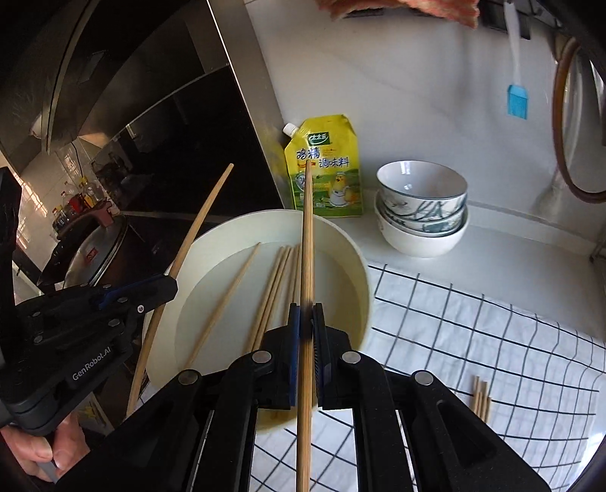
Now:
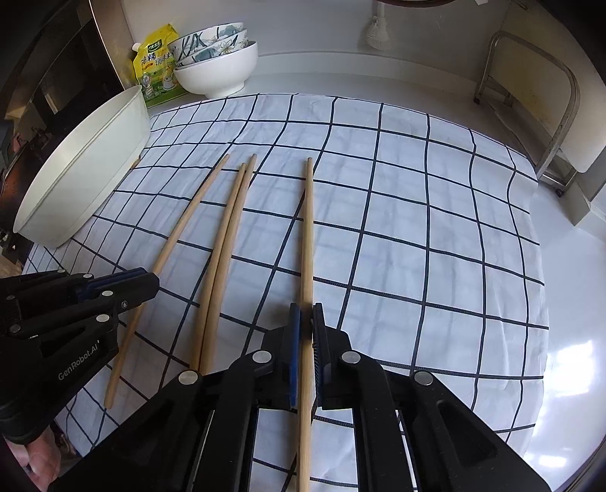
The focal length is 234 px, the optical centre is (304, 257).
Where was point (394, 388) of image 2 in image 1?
on the gripper
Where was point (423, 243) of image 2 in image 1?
[549, 437]
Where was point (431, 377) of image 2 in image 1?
on the gripper
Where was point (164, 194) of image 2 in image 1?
hidden
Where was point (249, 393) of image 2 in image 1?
on the gripper
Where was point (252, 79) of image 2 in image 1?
hidden
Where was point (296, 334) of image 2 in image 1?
on the gripper
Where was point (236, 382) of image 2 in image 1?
on the gripper
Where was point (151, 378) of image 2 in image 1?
out of view
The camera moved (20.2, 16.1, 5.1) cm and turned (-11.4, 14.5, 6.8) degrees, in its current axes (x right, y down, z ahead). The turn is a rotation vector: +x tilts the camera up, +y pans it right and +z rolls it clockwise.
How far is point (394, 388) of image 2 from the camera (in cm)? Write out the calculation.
In image 1: it moves with the camera, so can't triangulate
Depth ≈ 6.6 cm
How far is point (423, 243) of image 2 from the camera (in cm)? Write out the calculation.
In image 1: (549, 437)
Lens distortion: too large to triangulate
Depth ≈ 13.6 cm
